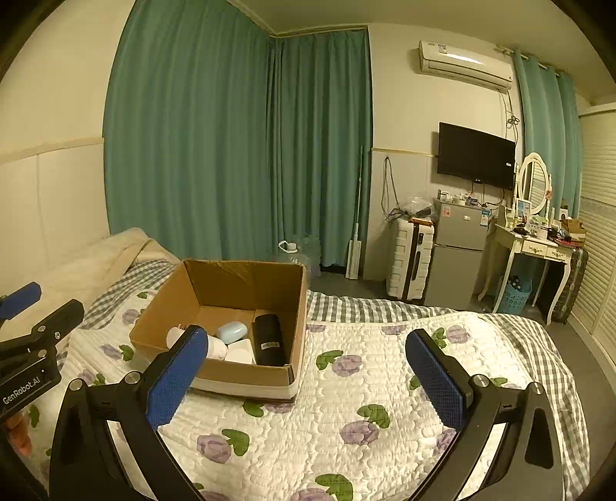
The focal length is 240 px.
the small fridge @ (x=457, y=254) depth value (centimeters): 140.8
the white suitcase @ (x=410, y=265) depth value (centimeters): 154.0
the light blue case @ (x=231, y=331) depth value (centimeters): 33.8
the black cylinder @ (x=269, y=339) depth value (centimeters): 34.8
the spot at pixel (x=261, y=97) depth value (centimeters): 169.0
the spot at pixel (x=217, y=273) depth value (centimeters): 38.3
